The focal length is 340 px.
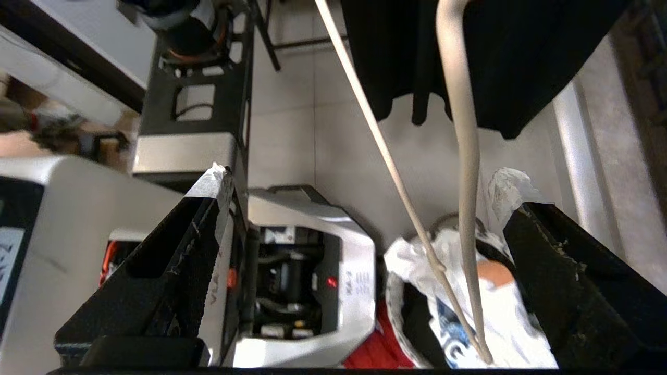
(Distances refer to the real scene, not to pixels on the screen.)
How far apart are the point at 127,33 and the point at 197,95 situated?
102.7 cm

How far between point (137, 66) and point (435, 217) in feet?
4.05

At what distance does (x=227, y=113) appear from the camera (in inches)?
17.94

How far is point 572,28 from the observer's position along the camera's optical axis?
45.1 cm

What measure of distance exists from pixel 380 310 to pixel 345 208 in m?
0.38

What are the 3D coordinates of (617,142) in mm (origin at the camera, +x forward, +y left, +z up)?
(868, -730, 121)

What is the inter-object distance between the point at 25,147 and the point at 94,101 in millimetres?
436

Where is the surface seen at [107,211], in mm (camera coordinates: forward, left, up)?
(239, 161, -15)

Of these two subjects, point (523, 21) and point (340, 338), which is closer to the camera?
point (523, 21)

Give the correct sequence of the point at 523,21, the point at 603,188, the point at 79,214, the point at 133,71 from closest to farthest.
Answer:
1. the point at 79,214
2. the point at 523,21
3. the point at 603,188
4. the point at 133,71

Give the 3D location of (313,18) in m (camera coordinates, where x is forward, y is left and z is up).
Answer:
(1.497, 0.094, 0.759)

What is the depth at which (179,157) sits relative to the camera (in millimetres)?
443

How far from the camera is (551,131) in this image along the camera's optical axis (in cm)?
115.3

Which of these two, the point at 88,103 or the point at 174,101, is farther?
the point at 88,103

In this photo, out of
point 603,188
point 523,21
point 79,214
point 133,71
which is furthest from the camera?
point 133,71

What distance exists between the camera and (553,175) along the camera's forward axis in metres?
1.12

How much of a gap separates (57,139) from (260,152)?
968 mm

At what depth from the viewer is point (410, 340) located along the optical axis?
0.83m

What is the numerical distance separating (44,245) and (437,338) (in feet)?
2.61

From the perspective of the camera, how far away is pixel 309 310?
1.01m

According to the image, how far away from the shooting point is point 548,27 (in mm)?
453

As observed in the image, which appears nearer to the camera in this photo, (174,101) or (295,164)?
(174,101)

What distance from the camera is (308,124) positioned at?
1384 mm
